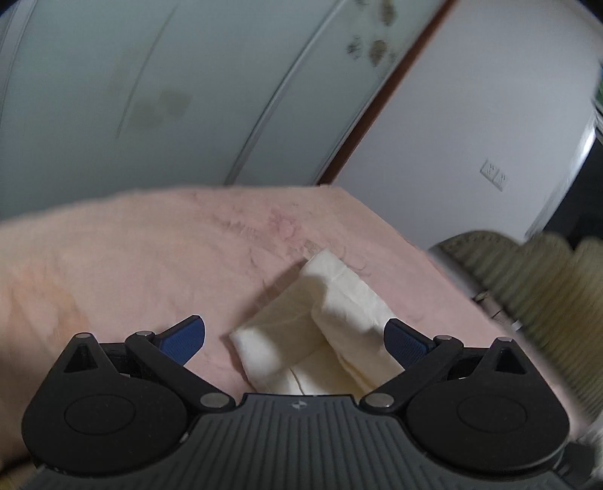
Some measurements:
**Question:** What depth does the camera see pixel column 427, row 213 at? A rough figure will do.
**Answer:** 1498mm.

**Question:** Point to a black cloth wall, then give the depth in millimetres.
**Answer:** I can't spot any black cloth wall.

**Question:** Camera distance of the tufted olive headboard? A rough figure will do.
**Answer:** 1235mm.

**Question:** How far back from the lens is the pink bed at column 151, row 264? A rough figure will do.
**Answer:** 200mm.

**Question:** how far is pixel column 261, row 25 from the white wall at column 470, row 131 in real life
A rough figure will do.
**Answer:** 1312mm.

